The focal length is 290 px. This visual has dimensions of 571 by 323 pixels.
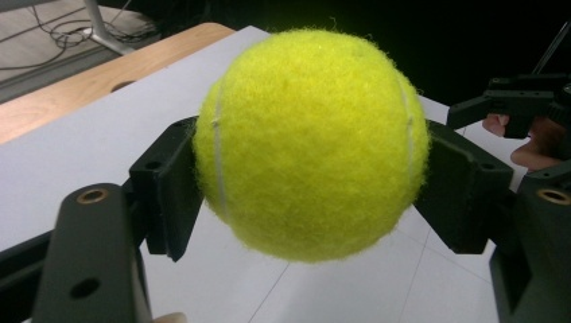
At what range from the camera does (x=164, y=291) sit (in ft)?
0.706

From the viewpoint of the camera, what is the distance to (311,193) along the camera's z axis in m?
0.076

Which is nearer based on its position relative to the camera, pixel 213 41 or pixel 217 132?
pixel 217 132

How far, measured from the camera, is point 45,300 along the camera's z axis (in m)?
0.046

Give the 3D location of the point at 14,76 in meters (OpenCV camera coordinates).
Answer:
(-1.343, -0.425, 1.439)

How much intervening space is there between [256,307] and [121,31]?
213.0 centimetres

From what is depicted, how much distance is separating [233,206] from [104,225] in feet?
0.107

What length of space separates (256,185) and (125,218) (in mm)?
32

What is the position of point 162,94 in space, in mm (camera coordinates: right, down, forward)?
(-158, -86, 375)

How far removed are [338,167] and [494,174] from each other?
0.128ft

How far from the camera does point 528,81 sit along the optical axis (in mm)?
259

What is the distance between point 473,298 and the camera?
9.40 inches

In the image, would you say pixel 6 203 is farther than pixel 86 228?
Yes

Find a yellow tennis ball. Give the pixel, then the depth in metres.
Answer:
(310, 141), 0.073 metres

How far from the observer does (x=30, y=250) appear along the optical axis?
0.066 metres

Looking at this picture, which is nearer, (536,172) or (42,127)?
(536,172)

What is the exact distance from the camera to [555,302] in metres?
0.050

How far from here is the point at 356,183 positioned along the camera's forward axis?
0.245 feet
